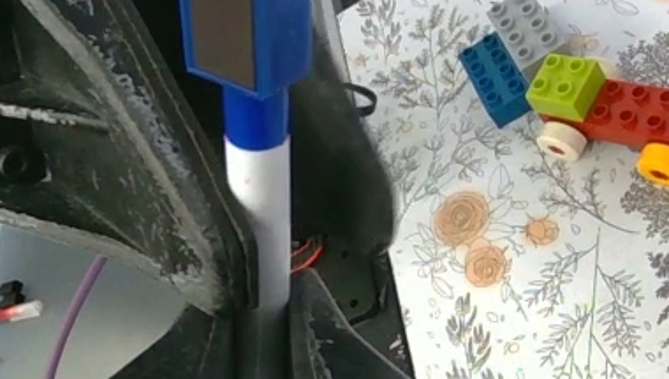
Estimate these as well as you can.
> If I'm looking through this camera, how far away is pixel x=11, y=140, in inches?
6in
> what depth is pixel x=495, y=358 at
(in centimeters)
45cm
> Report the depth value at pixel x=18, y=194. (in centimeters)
15cm
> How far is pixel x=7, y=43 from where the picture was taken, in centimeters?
15cm
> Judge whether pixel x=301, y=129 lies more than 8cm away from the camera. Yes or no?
Yes
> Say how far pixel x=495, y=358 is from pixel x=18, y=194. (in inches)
14in
